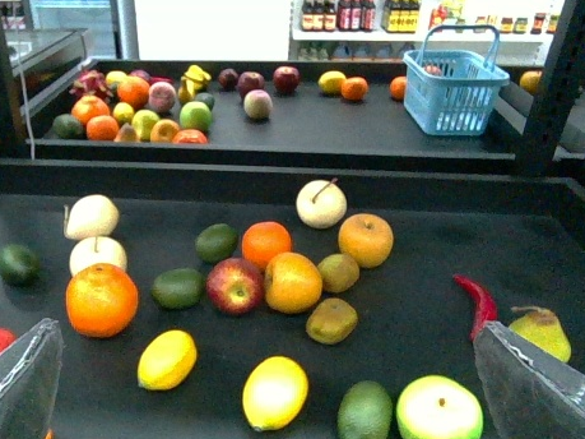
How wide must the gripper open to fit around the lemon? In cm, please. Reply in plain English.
Approximately 8.5 centimetres.
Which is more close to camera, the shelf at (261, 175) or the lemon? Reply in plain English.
The lemon is closer.
